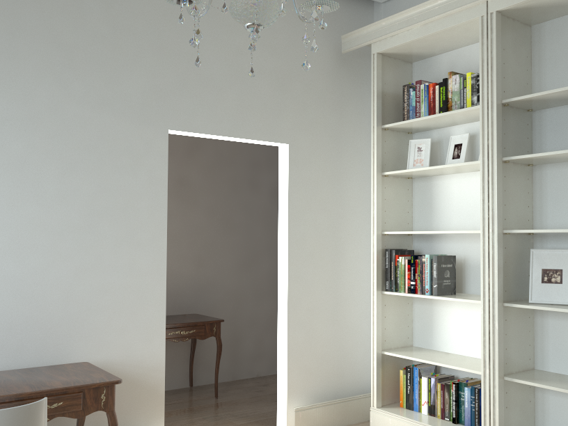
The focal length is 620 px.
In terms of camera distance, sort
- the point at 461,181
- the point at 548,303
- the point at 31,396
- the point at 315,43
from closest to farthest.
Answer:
the point at 315,43 < the point at 31,396 < the point at 548,303 < the point at 461,181

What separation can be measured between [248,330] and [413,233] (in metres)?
2.52

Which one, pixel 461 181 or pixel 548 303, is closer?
pixel 548 303

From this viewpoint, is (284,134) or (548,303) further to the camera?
(284,134)

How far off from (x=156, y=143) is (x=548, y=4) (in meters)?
2.37

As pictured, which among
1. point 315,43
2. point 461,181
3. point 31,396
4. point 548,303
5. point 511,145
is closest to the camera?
point 315,43

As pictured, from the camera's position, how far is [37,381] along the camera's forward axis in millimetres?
2913

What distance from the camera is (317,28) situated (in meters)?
4.51

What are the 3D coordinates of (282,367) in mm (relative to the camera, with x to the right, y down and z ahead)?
(-7, 1073, 4290)

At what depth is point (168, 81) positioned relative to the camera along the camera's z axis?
382 cm

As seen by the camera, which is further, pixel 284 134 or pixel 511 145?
pixel 284 134

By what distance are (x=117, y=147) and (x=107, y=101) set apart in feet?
0.88

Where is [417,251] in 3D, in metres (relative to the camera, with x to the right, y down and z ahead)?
(0.96, 0.28, 4.39)

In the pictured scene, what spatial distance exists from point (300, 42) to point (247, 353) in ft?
9.99

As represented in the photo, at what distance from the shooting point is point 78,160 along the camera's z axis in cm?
349

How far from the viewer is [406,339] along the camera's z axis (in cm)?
436

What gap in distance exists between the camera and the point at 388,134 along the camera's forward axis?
4.33m

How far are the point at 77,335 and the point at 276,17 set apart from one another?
2.30 m

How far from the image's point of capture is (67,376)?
3.02m

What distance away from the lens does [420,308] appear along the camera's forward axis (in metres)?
4.35

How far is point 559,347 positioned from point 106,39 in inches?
124

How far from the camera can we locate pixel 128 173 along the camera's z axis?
3.65 metres

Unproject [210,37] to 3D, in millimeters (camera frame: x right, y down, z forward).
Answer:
(-472, -1127, 3997)
